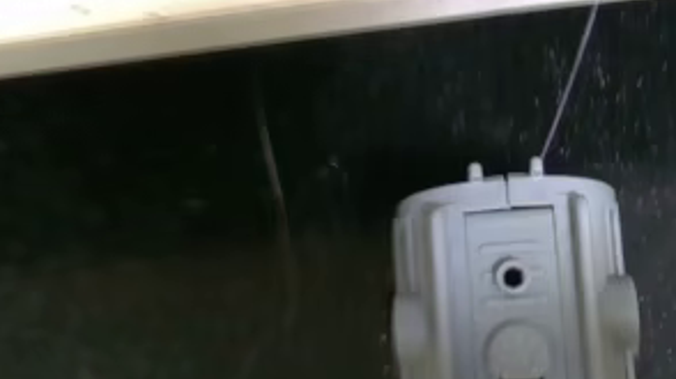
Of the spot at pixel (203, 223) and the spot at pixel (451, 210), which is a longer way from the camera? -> The spot at pixel (203, 223).
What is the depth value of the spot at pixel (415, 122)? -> 22.0 cm.
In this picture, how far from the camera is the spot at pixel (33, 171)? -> 23.8 cm.
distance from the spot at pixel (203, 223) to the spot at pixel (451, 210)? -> 10.4 cm.
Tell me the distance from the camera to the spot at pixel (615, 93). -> 21.2 cm.
